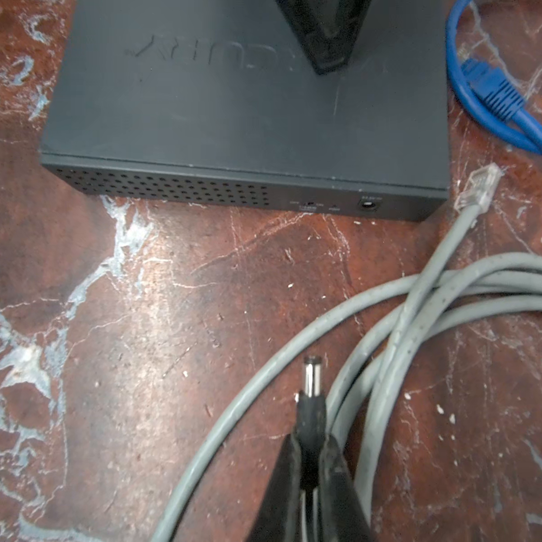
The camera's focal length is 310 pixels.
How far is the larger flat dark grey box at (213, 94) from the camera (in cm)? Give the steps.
Real span ≈ 15.7 cm
Opposite edges: (57, 83), (447, 111)
Span in the image = √((447 - 57)² + (111 - 83)²) = 391 px
Distance = focal length · real span / span in the image = 310 · 15.7 / 391 = 12.4 cm
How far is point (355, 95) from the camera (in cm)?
12.6
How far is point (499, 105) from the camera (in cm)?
14.4
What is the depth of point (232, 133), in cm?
12.1
